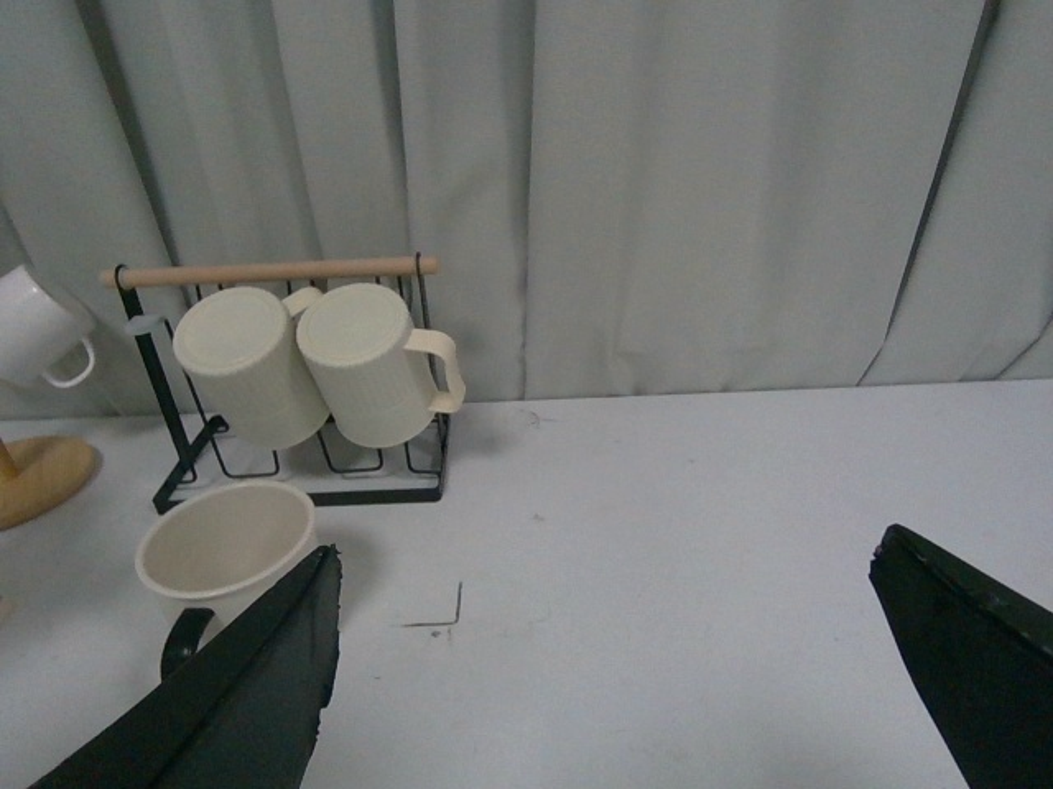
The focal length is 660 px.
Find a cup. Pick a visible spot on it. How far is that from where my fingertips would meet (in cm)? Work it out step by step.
Where the fingertips would meet: at (578, 549), depth ≈ 10.0 cm
Cup: at (224, 539), depth ≈ 40.4 cm
Ahead = object depth − fingertip depth = 40.4 − 10.0 = 30.4 cm
Right of the fingertips ≈ -19.6 cm
Down from the fingertips ≈ 6.3 cm
Distance = √(ahead² + right² + down²) = √(30.4² + (-19.6)² + 6.3²) = 36.7 cm
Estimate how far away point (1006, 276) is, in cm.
55.4
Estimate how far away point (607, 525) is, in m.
0.486
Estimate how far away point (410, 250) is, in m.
0.524
